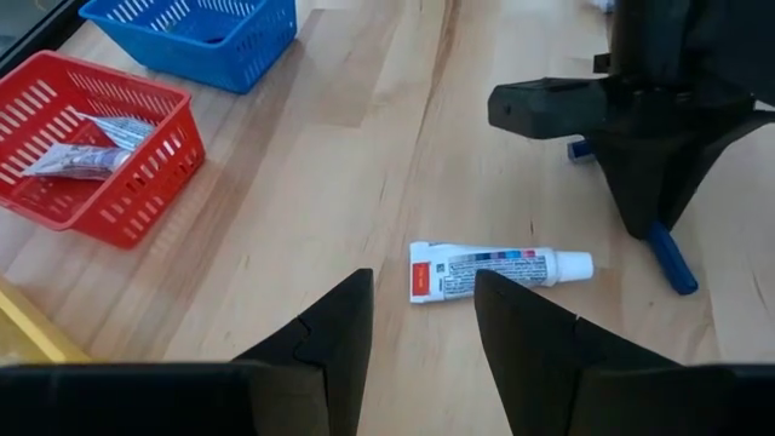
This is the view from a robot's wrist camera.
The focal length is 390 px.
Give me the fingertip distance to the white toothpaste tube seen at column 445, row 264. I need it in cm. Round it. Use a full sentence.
Measured at the fingertips, my distance to the white toothpaste tube seen at column 445, row 264 is 12 cm.

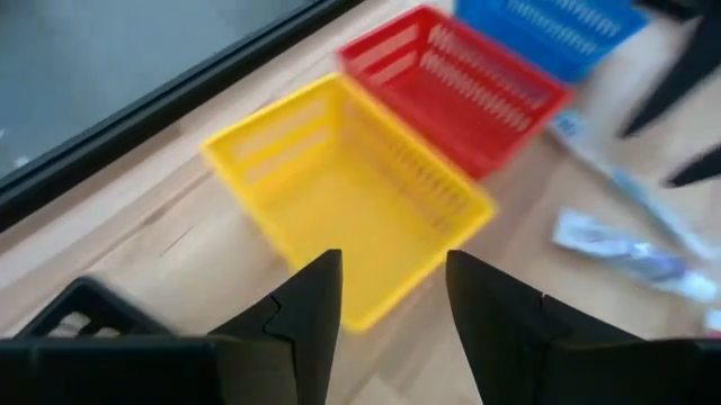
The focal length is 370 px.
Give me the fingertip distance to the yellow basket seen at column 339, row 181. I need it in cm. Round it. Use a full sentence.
Measured at the fingertips, my distance to the yellow basket seen at column 339, row 181 is 18 cm.

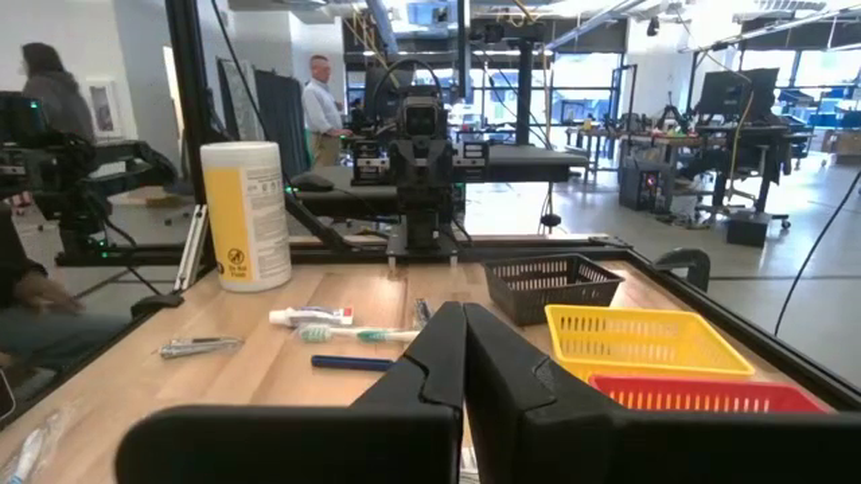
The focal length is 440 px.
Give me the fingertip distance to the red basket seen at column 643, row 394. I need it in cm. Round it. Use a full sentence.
Measured at the fingertips, my distance to the red basket seen at column 643, row 394 is 29 cm.

